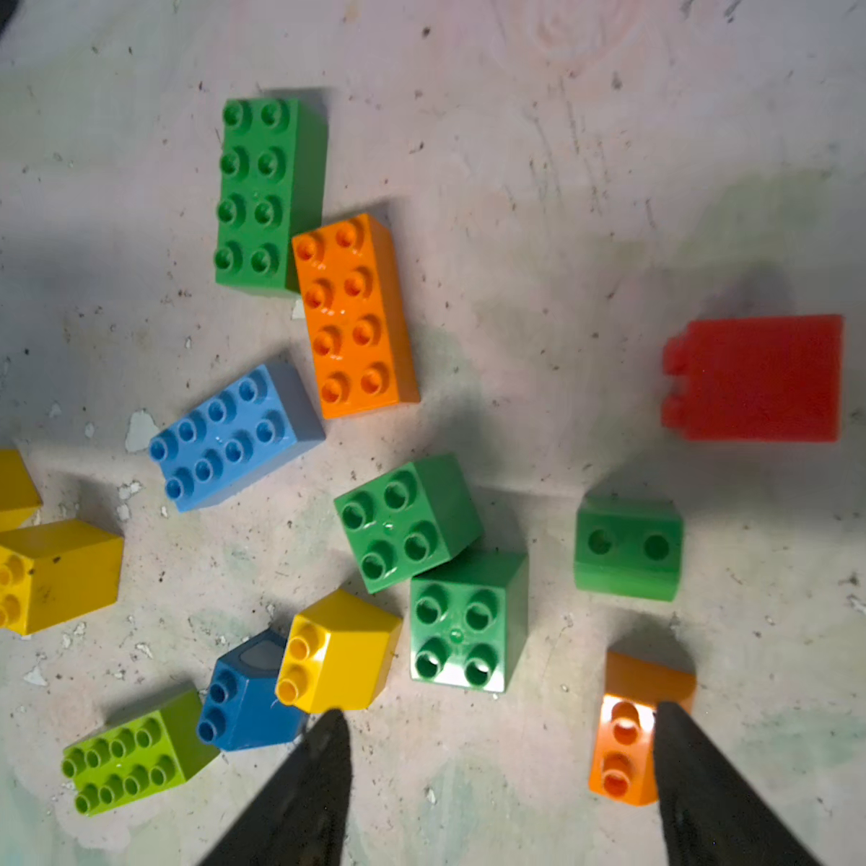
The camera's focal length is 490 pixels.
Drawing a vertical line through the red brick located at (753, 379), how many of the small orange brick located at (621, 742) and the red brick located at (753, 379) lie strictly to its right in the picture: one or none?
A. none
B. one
A. none
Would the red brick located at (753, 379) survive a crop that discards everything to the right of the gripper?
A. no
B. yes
A. no
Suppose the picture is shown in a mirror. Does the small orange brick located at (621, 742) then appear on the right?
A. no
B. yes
A. no
